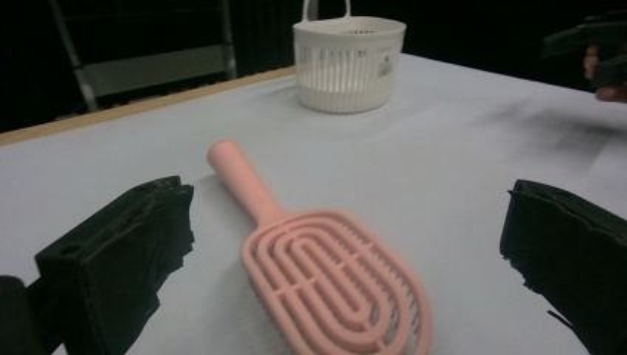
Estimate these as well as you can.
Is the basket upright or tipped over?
The basket is standing upright.

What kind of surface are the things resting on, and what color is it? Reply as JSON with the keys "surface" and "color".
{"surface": "table", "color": "white"}

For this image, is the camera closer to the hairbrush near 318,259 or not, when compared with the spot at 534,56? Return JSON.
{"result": true}

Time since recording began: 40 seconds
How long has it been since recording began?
40 seconds

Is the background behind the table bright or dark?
Mostly dark

